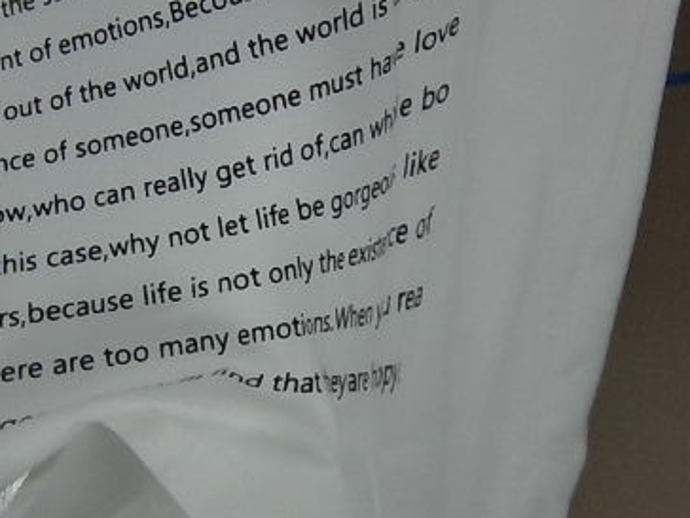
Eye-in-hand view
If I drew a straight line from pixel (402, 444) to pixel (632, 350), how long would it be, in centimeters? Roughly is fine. Around 16 cm.
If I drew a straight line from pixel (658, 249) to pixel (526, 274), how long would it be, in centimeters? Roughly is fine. Around 15 cm.
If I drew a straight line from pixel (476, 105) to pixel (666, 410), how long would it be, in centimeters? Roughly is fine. Around 19 cm.
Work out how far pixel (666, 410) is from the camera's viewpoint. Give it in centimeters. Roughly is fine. Around 34 cm.
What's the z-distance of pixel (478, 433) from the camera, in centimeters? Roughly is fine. Around 19 cm.
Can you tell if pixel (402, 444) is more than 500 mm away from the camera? No.
